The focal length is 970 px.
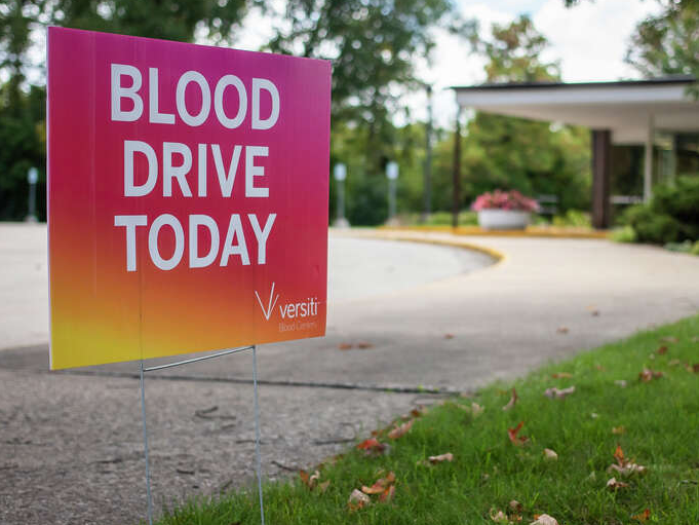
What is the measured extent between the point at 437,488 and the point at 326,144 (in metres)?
1.47

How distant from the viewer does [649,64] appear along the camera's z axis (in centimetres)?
4140

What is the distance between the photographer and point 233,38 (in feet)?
153

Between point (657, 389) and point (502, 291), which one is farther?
point (502, 291)

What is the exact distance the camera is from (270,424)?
5164 mm

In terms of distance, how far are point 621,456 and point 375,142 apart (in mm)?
45837

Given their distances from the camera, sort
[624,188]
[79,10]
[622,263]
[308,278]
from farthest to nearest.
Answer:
[79,10] > [624,188] > [622,263] > [308,278]

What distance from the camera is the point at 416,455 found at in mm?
4245

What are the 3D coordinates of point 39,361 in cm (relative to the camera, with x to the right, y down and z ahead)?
(-221, 71, 719)

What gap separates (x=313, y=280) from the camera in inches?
124

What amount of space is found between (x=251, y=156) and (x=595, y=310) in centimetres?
704

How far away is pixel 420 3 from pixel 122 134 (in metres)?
45.9

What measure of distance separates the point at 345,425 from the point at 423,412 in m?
0.47

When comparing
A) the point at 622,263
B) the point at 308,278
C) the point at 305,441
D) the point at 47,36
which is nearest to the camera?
the point at 47,36

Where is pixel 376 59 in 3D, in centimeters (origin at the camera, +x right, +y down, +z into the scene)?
(131, -964, 4640)

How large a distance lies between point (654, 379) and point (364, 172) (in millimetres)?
53329

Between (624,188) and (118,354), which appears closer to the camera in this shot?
(118,354)

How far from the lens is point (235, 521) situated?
11.4 ft

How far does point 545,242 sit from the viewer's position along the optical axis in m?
22.6

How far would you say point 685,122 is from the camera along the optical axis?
1104 inches

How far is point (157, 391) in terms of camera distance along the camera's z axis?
608 centimetres

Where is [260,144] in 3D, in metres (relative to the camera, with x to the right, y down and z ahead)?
(-0.27, -0.36, 3.00)

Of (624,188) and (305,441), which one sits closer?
(305,441)
